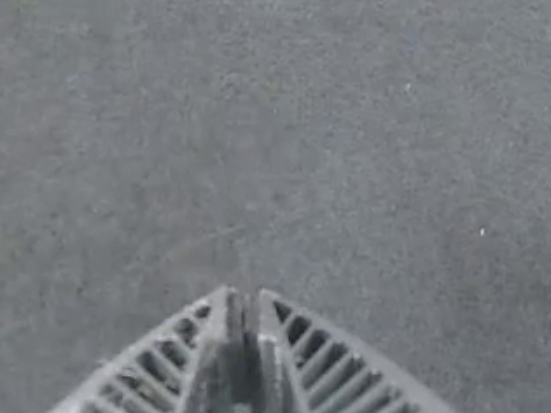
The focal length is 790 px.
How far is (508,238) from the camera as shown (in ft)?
0.65

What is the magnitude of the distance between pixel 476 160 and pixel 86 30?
0.12 m

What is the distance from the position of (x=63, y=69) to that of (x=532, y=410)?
158mm

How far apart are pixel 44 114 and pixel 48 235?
0.04m

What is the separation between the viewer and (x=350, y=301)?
19.7 centimetres

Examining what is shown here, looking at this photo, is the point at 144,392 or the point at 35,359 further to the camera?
the point at 35,359

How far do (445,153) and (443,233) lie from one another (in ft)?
0.07

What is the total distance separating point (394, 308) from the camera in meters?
0.20

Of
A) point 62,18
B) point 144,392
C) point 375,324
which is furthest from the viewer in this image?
point 62,18

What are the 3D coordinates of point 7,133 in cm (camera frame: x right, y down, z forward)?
(-7.5, -2.0, 22.8)

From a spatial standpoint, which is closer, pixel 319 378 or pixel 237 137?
pixel 319 378

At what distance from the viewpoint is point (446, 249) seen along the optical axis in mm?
200

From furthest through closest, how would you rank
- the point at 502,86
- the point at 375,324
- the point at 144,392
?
the point at 502,86 > the point at 375,324 > the point at 144,392

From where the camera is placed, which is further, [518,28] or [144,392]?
[518,28]

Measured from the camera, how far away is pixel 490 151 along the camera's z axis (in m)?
0.21

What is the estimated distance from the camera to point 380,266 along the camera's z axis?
20.0 cm

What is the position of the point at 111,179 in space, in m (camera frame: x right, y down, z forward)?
(-0.045, -0.007, 0.219)

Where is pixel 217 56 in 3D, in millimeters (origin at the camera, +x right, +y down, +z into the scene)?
(-17, -43, 230)

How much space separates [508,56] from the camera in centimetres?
22.0

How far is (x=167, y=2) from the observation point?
0.787 ft

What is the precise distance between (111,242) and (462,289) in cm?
9.2

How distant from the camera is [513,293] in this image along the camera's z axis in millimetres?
193

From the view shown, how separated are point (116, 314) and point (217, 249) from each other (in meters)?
0.03
